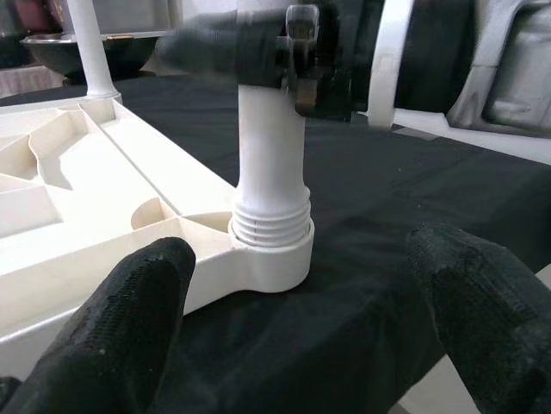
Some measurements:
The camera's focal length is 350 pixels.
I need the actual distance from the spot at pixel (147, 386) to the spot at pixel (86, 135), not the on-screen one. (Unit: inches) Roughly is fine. 18in
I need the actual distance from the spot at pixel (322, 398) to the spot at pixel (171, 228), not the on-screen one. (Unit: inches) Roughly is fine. 5in
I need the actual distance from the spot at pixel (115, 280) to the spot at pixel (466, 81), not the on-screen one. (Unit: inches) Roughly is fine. 5in
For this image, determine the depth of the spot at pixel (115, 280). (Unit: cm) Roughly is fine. 7cm
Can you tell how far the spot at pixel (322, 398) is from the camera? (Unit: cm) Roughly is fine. 19cm
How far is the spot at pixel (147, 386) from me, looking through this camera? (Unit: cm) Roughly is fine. 7cm
